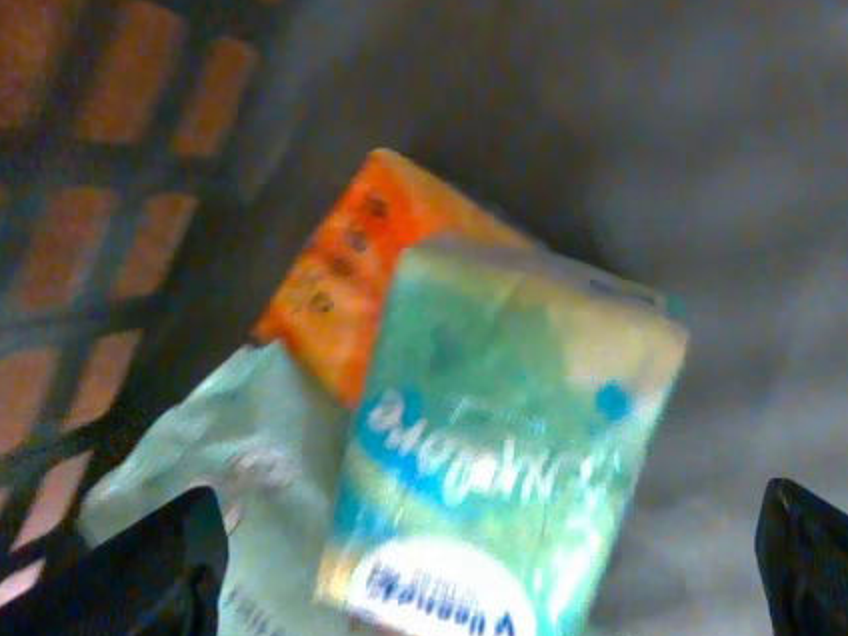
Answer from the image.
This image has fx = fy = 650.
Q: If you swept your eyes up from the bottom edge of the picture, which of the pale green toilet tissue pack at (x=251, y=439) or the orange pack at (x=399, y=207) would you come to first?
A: the pale green toilet tissue pack
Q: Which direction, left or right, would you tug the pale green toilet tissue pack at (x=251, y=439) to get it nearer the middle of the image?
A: right
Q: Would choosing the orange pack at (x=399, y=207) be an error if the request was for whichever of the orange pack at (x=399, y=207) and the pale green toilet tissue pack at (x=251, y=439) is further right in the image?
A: no
